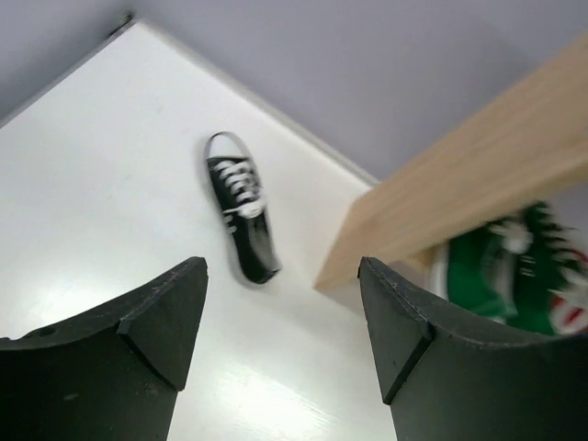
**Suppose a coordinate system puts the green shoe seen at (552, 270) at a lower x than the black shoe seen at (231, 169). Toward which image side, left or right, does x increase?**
left

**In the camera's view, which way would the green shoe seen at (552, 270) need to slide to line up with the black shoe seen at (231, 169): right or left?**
left

